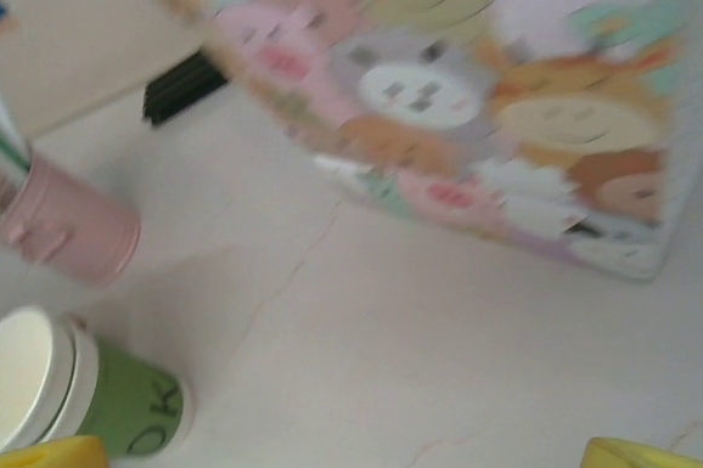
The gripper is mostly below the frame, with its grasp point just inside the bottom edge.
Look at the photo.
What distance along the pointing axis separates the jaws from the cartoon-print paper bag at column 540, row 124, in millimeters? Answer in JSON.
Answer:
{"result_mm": 114}
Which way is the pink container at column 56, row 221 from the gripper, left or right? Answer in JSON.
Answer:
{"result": "left"}
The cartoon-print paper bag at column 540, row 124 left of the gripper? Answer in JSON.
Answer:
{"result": false}
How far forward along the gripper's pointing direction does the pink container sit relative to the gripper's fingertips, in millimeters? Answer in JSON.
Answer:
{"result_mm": 325}
